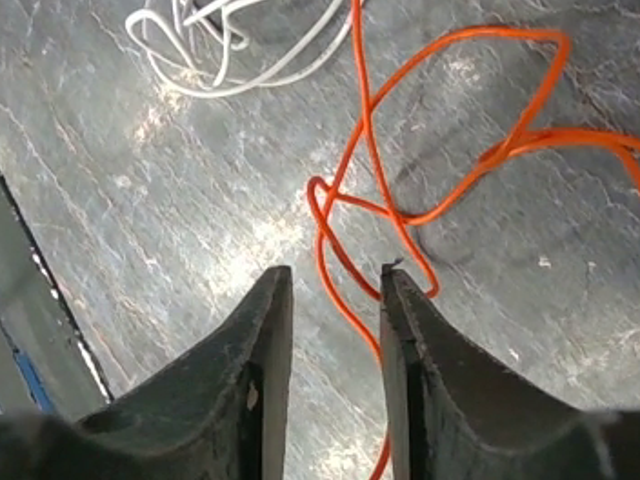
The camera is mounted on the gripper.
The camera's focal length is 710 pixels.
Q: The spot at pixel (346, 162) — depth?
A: around 19.0 cm
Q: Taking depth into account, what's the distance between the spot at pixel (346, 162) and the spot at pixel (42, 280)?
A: around 19.9 cm
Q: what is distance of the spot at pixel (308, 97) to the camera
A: around 19.3 cm
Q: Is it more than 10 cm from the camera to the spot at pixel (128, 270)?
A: yes
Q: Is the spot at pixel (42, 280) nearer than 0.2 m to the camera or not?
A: no
